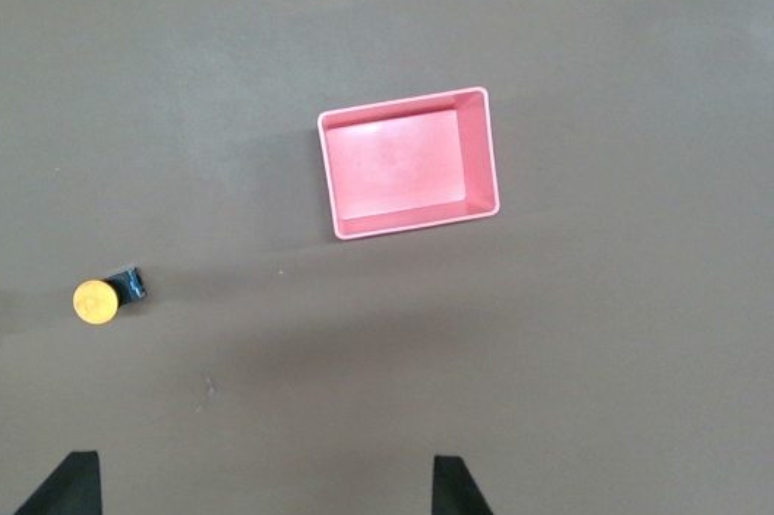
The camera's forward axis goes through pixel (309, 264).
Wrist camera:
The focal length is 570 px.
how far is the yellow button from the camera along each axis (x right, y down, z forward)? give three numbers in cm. [-18.3, 3.3, 48.5]
